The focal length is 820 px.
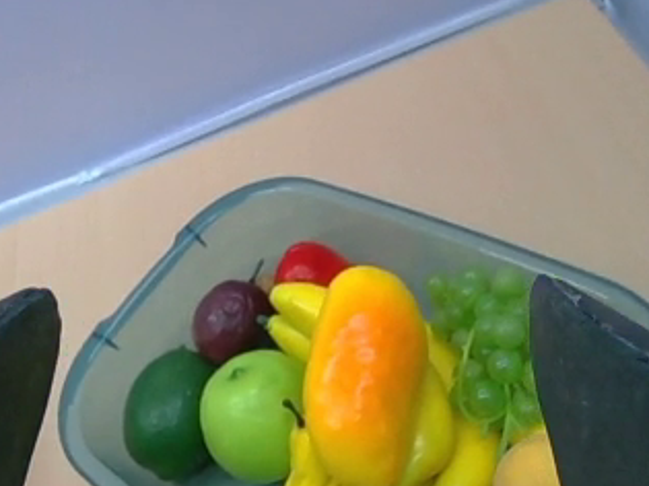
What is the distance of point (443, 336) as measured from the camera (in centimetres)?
49.1

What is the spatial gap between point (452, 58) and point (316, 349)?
1.310 ft

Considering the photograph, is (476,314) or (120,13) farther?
(120,13)

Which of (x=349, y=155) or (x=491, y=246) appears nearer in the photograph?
(x=491, y=246)

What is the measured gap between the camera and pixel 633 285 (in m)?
0.537

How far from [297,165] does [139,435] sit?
29.0cm

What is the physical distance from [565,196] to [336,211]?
173 mm

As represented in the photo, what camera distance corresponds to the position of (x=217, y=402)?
0.501 m

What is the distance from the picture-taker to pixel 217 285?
1.955 ft

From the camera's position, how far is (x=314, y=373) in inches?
17.05

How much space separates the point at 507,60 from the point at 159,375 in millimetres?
408

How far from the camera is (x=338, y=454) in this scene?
1.361 feet

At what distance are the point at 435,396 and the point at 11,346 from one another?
0.352m

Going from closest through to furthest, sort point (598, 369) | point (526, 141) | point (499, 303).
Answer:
point (598, 369)
point (499, 303)
point (526, 141)

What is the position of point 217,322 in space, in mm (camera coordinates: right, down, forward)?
(-74, 54, 569)

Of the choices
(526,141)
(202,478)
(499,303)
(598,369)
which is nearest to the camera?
(598,369)

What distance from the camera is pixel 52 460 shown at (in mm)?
610

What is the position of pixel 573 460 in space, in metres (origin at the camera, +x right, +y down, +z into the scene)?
(0.038, 0.033, 0.126)

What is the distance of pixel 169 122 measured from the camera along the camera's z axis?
820mm

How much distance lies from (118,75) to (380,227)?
1.157 feet

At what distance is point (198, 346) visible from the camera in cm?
57.6

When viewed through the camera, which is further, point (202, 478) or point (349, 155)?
point (349, 155)

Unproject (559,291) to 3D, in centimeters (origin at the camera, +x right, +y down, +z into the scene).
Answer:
(3.9, 0.8, 13.5)
